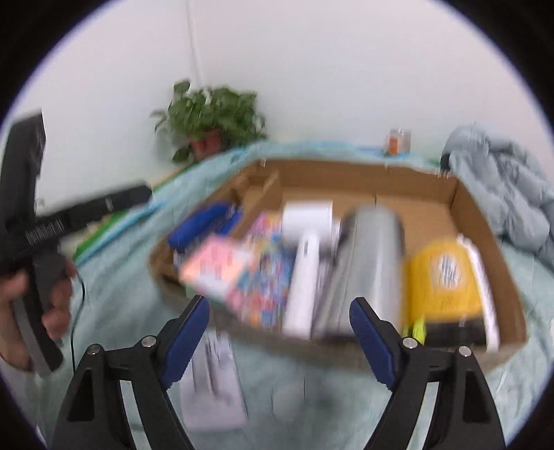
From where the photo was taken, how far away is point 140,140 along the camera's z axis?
0.654 metres

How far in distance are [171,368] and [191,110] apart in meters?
0.884

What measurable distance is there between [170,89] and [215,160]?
470mm

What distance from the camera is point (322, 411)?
0.154 meters

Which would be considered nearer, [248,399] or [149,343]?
[149,343]

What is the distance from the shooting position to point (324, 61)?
621 millimetres

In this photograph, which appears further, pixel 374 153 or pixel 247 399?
pixel 374 153

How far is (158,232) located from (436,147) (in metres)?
1.053

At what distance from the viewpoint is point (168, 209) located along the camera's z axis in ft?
1.512

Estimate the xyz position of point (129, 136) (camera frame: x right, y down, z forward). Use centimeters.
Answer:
(-58.0, -39.5, 60.3)

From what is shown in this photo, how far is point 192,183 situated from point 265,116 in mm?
546

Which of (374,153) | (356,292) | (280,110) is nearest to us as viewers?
(356,292)

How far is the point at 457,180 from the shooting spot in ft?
1.014

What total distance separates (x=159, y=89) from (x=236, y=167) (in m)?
0.548

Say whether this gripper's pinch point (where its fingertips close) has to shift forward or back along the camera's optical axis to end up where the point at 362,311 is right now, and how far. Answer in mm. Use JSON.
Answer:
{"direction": "back", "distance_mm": 38}

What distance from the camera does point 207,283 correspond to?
0.176 meters

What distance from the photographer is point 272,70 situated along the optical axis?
2.324 ft

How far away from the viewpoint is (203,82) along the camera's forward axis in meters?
0.815

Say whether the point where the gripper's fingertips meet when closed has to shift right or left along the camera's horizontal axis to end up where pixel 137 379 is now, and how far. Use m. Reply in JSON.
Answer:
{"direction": "left", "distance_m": 0.047}

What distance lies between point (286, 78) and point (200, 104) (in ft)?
1.237

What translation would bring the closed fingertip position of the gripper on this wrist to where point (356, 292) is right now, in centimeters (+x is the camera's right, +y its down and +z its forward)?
(6.5, 0.9, 4.0)

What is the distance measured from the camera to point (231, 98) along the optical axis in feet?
2.378

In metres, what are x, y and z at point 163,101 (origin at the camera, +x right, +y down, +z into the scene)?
(-0.502, -0.595, 0.680)

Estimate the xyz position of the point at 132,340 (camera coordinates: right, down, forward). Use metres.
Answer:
(-0.208, 0.145, 0.224)

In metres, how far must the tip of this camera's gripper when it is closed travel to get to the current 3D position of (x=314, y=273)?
0.093

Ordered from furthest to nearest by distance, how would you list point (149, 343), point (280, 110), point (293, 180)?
1. point (280, 110)
2. point (293, 180)
3. point (149, 343)

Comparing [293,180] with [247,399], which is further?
[293,180]
